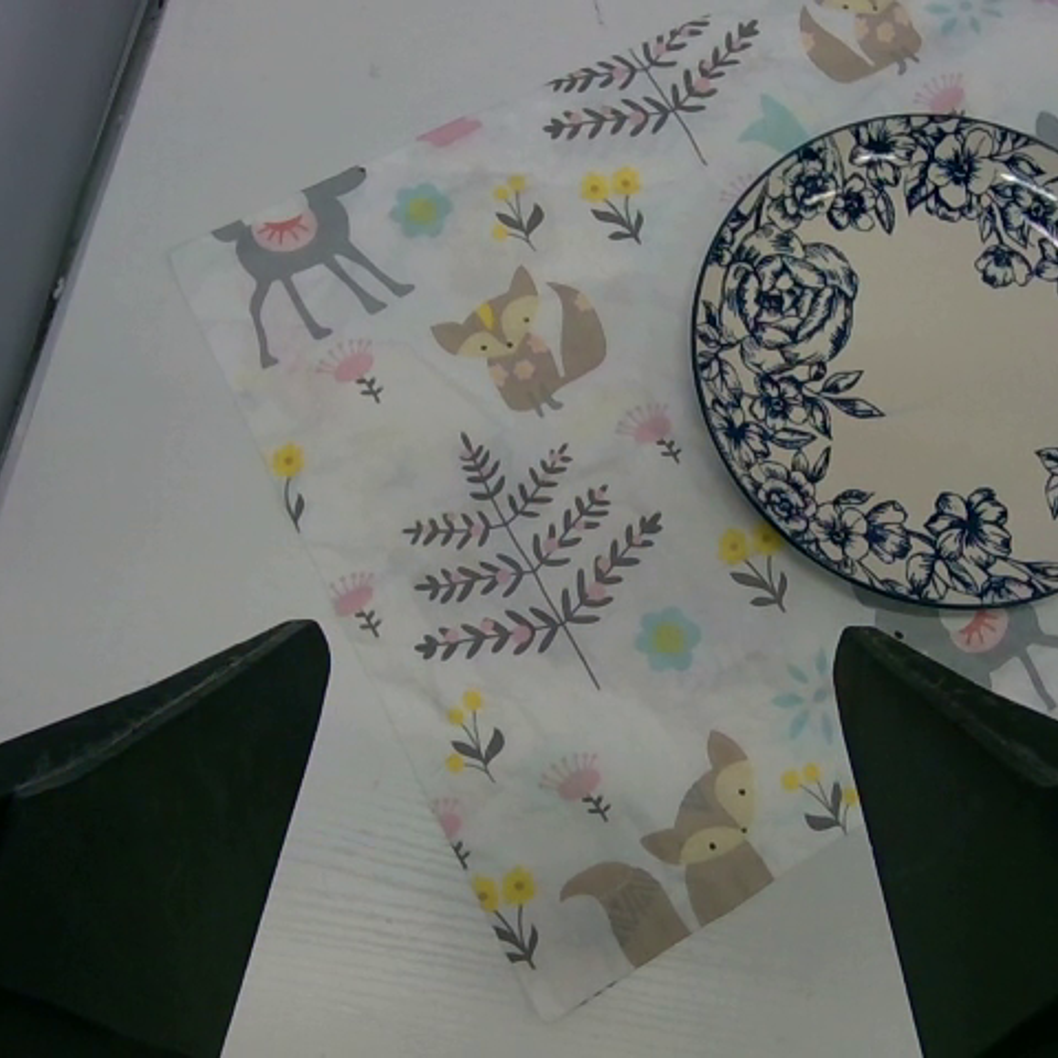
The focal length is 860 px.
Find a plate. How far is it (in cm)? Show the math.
Pixel: (946, 358)
Edge pixels: (944, 115), (944, 607)
Size in the image = 607 − 115 = 492 px
Real size ≈ 21.5 cm
Distance = focal length × real size / size in the image = 860 × 21.5 / 492 = 37.6 cm
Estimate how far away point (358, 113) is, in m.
0.381
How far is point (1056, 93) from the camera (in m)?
0.398
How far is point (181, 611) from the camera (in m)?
0.343
